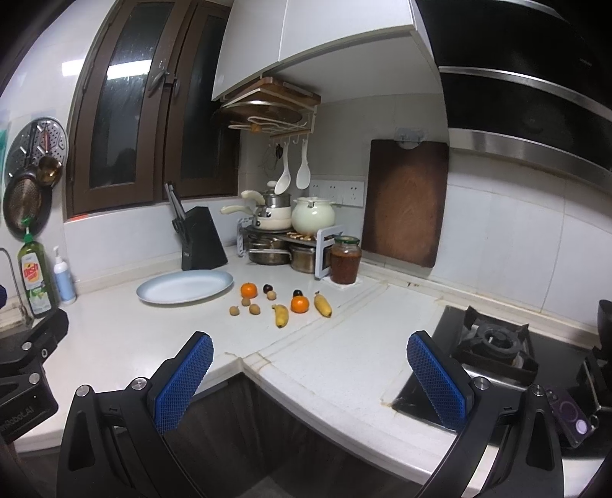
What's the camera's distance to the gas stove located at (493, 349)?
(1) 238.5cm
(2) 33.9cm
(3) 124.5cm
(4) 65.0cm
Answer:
2
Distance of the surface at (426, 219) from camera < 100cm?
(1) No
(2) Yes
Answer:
2
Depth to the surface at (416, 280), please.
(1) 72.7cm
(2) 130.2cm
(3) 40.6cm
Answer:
1
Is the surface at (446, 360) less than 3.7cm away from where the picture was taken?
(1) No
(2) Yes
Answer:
1
